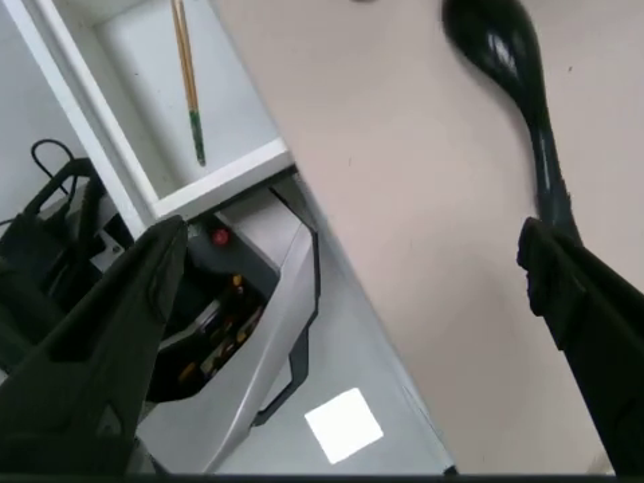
What's the distance between the open drawer at 153,121 and the spoon at 529,109?
[A] 930 millimeters
[B] 604 millimeters
[C] 393 millimeters
[D] 255 millimeters

[B]

Please tell me whether the open drawer at 153,121 or point 490,430 is farther from the camera.
[A] the open drawer at 153,121
[B] point 490,430

[A]

Point 223,113 is how far from the camera?
[A] 1406 millimeters
[B] 651 millimeters
[C] 3037 millimeters
[D] 301 millimeters

[B]

What is the true 3D distance from point 451,184 to point 94,254?
[A] 833 millimeters
[B] 1660 millimeters

[A]

Can you estimate how far point 223,113 is from point 490,430?
[A] 325 millimeters
[B] 564 millimeters
[C] 978 millimeters
[D] 187 millimeters

[B]

What depth does the camera see the spoon at 529,109 at?
[A] 288 millimeters
[B] 198 millimeters
[C] 417 millimeters

[B]

